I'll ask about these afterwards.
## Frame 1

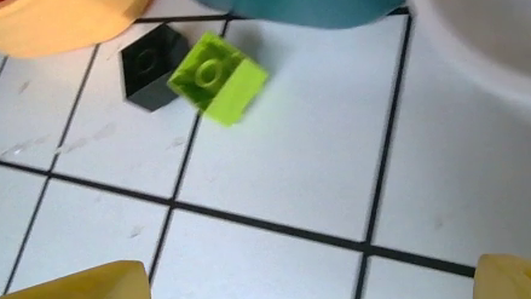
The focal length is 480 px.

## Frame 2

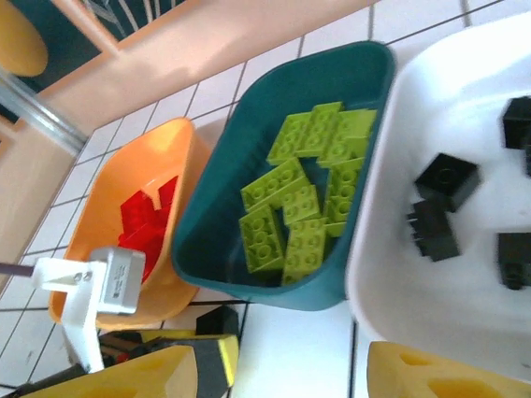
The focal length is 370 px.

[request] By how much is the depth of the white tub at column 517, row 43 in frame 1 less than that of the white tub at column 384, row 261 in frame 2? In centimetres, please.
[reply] 6.2
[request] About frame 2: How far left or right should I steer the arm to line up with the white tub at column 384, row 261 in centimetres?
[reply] right 7.0
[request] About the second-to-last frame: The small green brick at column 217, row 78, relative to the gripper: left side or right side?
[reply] left
